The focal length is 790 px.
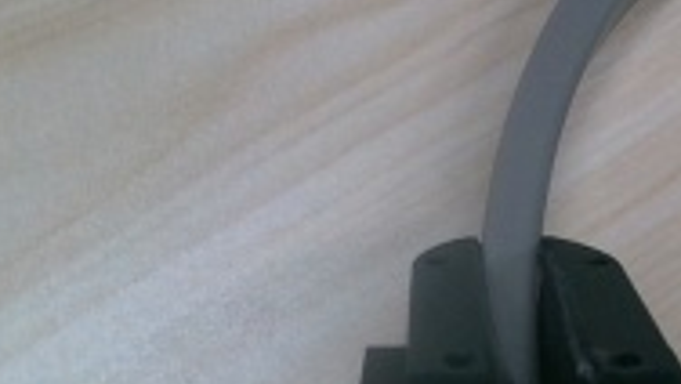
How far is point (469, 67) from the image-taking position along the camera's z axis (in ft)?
0.428

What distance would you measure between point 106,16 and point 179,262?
0.139 feet

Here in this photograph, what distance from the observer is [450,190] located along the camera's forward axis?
0.122 metres

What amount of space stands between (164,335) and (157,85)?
0.129 feet

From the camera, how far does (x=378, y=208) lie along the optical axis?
120 mm

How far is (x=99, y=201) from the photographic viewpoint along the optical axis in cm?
11.9

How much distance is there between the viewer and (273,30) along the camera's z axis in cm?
13.1

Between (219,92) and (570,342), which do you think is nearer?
(570,342)

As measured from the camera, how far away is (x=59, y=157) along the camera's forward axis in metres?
0.122

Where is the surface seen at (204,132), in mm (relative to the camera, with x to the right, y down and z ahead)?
(-20, -9, 124)

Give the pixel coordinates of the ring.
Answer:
(545, 96)

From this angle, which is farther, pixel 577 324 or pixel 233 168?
pixel 233 168

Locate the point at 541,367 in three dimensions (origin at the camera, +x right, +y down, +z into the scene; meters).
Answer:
(0.023, 0.020, 0.087)

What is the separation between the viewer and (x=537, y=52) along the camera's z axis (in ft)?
0.333

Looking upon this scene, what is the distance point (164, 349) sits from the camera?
111 millimetres

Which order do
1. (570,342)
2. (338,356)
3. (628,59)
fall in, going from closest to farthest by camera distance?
(570,342)
(338,356)
(628,59)

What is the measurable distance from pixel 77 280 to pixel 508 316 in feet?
0.202
